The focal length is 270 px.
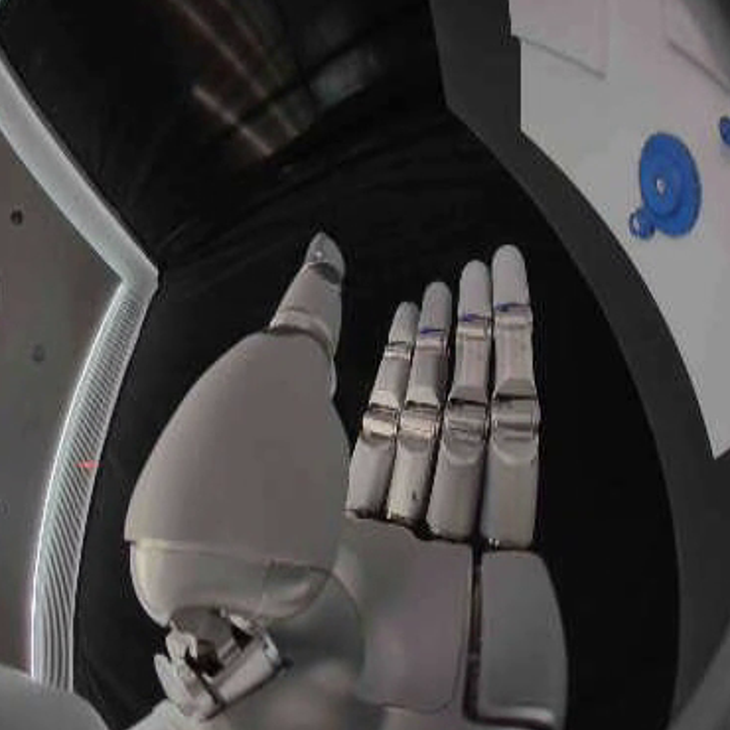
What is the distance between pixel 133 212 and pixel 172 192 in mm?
417

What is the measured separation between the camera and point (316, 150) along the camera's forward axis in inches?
47.09

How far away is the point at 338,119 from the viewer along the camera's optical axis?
107.3cm

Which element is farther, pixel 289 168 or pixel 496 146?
pixel 289 168

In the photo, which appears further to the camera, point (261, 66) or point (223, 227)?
point (223, 227)

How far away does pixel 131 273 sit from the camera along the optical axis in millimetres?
1477

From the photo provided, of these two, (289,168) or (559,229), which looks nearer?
(559,229)

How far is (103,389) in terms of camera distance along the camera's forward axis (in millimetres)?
1196

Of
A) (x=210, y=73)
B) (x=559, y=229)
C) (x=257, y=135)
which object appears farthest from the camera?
(x=257, y=135)

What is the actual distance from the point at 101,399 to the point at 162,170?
4.003 feet

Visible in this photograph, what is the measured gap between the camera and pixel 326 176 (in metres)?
1.207

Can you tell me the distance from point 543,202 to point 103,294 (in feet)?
7.469

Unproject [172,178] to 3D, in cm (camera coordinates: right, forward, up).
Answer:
(-110.8, 117.2, 89.6)

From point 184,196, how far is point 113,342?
0.941 m

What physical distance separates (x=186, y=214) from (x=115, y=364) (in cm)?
95.3

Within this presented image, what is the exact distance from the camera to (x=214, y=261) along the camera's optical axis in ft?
4.341

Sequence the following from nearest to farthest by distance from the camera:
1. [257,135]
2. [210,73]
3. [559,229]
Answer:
[559,229]
[210,73]
[257,135]

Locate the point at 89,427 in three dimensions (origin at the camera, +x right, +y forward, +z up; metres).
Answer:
(-1.669, 1.074, -0.322)

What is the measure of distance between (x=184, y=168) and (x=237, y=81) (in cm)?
56.2

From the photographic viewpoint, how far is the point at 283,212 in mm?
1227

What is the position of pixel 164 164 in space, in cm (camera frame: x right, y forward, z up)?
(-111.3, 109.0, 93.1)

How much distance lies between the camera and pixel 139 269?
153.5 cm

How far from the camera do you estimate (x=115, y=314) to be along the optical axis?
1.333 metres
